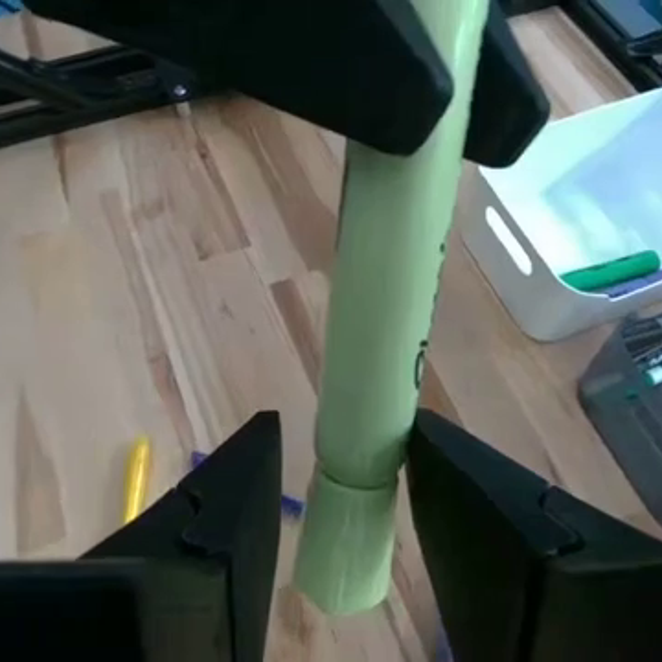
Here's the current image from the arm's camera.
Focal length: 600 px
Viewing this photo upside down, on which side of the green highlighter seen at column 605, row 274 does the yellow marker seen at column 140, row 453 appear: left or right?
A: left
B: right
B: right
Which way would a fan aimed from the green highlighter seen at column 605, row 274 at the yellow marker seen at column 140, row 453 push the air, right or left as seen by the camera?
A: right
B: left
B: left
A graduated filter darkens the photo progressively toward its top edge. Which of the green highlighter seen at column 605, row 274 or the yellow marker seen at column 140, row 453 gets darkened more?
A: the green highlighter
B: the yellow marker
A: the green highlighter
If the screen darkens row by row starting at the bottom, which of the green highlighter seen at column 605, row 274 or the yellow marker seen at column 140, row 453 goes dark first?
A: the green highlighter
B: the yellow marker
B: the yellow marker
